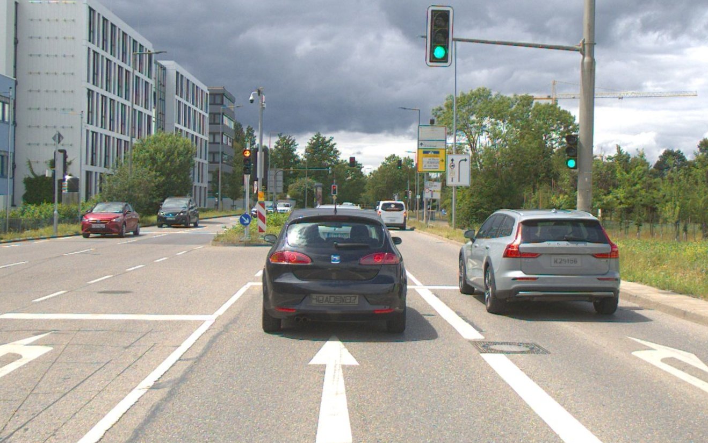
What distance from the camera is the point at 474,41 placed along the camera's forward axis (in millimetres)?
21544

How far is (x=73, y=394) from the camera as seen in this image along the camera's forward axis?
696cm

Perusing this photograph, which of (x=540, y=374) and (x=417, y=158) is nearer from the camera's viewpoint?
(x=540, y=374)

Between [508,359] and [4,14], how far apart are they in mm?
74647

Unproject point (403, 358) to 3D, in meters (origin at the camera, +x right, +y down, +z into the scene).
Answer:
(0.50, 1.32, 8.82)

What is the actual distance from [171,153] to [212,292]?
46445 millimetres

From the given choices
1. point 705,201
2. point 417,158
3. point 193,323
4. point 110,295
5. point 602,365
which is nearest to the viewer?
point 602,365

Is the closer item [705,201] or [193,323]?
[193,323]

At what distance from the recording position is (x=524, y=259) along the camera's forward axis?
39.0 ft

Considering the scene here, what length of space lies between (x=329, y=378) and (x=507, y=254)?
5.13m

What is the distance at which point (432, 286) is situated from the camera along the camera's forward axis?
16836 mm

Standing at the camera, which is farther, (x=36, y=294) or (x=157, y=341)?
(x=36, y=294)

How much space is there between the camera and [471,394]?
7125 mm

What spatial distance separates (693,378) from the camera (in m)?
7.82

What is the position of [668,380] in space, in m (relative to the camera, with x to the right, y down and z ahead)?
(2.80, 1.34, 7.76)

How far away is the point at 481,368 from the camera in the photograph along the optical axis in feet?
27.2

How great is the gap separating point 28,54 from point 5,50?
2.84 m

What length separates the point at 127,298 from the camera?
14.0m

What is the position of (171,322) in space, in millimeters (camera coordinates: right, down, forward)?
(-2322, 1227, 11077)

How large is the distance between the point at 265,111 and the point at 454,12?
61.0ft

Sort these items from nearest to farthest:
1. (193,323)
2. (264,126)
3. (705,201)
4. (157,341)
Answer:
1. (157,341)
2. (193,323)
3. (264,126)
4. (705,201)

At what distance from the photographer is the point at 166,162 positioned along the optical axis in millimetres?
60062

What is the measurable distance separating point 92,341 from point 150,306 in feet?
11.0
